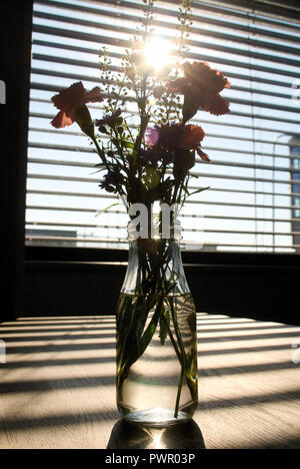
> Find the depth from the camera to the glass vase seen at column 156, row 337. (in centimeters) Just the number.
57.5
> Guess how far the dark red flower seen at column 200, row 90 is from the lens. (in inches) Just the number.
23.1
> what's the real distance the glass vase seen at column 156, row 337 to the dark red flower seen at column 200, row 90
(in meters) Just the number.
0.227
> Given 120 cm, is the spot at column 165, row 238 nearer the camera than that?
yes
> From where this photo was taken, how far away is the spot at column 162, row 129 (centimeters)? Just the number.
58.3
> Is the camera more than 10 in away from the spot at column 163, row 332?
yes
